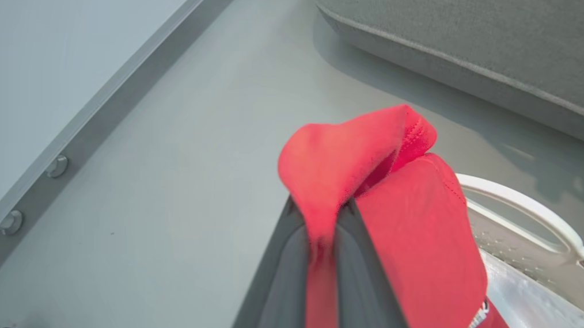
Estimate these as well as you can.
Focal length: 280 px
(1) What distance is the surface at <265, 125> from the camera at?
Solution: Relative to the camera, the surface at <265, 125> sits at a depth of 43.3 cm.
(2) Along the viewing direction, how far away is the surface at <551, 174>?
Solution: As far as I can tell, the surface at <551, 174> is 33.2 cm from the camera.
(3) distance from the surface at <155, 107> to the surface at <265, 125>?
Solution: The surface at <155, 107> and the surface at <265, 125> sit about 19.8 cm from each other.
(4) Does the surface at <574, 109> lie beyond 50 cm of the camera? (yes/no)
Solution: no
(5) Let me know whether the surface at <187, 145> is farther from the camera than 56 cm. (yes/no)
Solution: no
